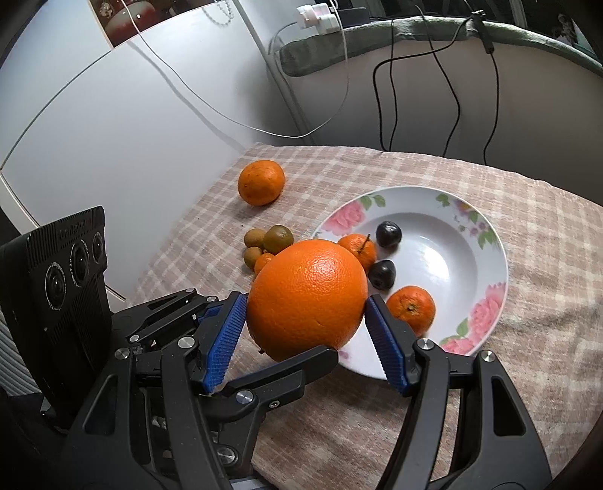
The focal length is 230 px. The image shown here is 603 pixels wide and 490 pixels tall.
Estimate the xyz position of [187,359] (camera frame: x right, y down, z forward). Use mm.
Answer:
(-40, 42, 65)

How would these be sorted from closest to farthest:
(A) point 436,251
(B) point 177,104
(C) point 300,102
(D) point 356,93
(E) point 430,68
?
1. (A) point 436,251
2. (E) point 430,68
3. (B) point 177,104
4. (D) point 356,93
5. (C) point 300,102

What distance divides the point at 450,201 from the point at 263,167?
0.803ft

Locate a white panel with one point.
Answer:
[112,132]

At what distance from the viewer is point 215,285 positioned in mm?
273

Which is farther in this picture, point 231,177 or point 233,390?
point 231,177

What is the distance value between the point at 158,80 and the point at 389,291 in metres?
0.513

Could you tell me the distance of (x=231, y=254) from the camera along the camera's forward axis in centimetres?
30.0

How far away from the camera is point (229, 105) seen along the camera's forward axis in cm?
44.2

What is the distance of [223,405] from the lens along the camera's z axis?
61 millimetres

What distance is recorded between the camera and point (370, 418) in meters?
0.126

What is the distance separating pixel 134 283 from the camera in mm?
392

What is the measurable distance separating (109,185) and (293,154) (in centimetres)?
36.1

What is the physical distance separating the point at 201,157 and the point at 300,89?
11.34 inches

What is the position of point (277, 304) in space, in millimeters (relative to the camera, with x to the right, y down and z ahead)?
(-12, 31, 105)

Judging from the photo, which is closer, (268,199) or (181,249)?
(268,199)

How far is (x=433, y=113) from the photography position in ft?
1.095

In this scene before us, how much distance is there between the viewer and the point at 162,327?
11.6 centimetres
